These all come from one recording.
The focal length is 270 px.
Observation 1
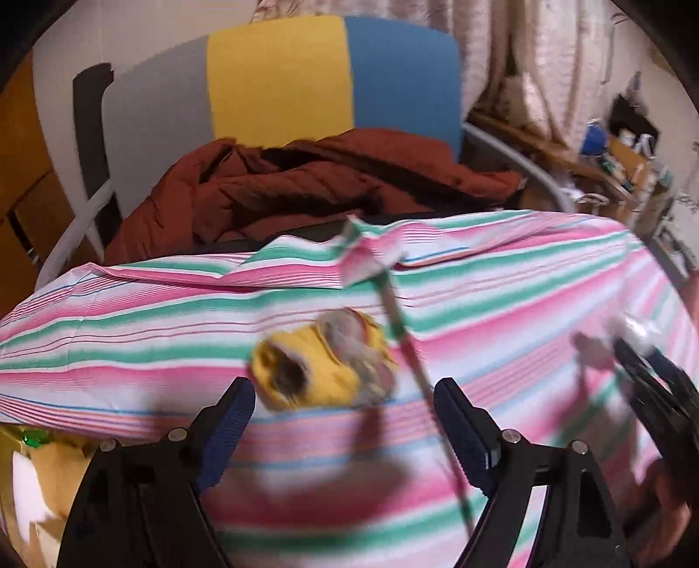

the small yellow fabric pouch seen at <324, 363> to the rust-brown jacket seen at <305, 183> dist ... 278 mm
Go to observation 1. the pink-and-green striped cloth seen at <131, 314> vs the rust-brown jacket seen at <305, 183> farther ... the rust-brown jacket
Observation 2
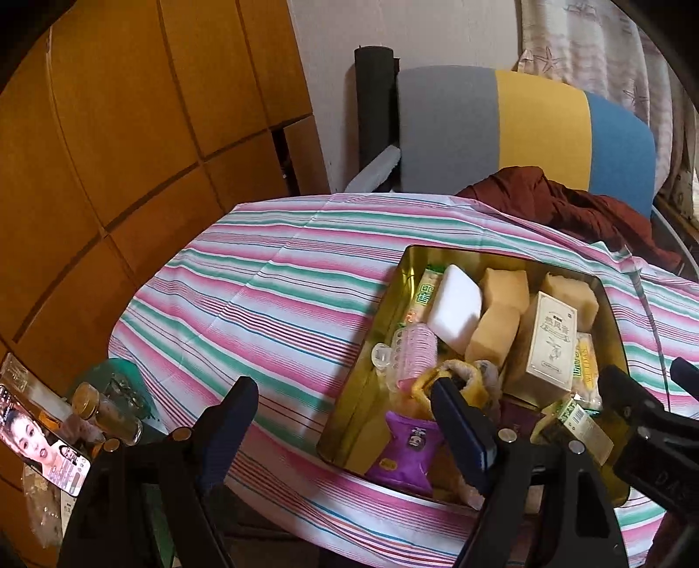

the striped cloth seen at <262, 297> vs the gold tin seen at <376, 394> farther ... the striped cloth
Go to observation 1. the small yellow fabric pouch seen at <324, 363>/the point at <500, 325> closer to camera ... the small yellow fabric pouch seen at <324, 363>
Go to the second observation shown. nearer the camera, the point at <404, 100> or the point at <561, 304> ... the point at <561, 304>
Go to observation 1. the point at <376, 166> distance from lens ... 339 mm
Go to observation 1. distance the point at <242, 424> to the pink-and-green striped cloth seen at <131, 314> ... 202 mm
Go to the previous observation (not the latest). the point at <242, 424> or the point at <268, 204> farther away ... the point at <268, 204>
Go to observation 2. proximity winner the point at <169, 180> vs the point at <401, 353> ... the point at <401, 353>
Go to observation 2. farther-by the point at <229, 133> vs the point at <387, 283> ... 360 mm
